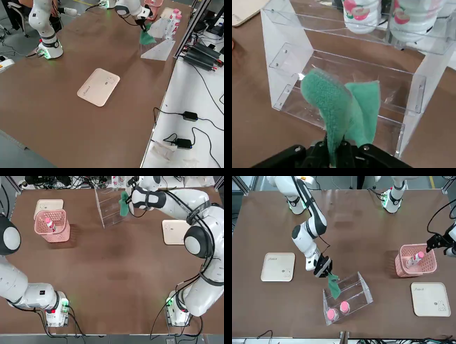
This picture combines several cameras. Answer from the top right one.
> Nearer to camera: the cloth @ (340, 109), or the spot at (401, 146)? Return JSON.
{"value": "cloth @ (340, 109)"}
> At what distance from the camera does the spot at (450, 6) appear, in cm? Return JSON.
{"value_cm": 20.8}
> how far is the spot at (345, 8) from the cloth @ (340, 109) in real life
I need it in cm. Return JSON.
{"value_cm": 17.2}
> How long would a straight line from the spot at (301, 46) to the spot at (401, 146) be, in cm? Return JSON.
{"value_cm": 38.1}
